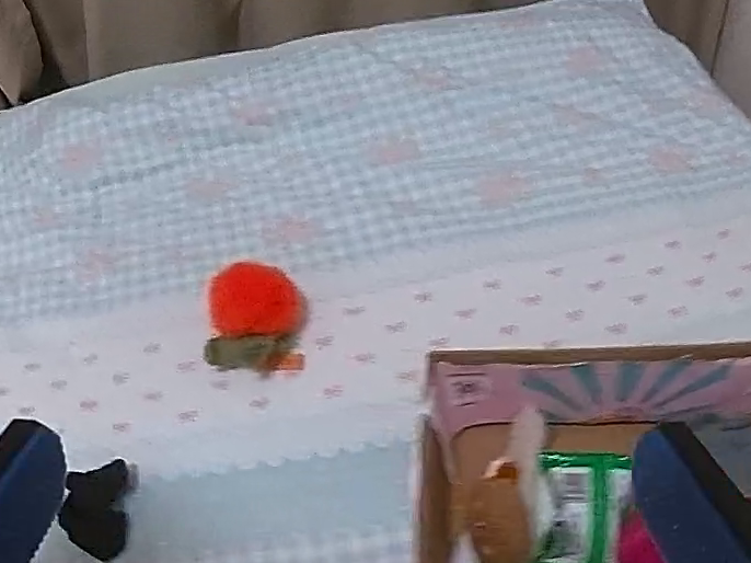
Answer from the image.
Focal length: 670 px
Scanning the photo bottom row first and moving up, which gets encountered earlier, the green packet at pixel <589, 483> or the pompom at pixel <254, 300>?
The green packet.

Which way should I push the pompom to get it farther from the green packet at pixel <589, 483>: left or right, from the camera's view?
Left.

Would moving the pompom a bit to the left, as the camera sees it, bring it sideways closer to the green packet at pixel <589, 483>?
No.

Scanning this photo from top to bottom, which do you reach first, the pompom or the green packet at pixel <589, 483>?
The pompom.

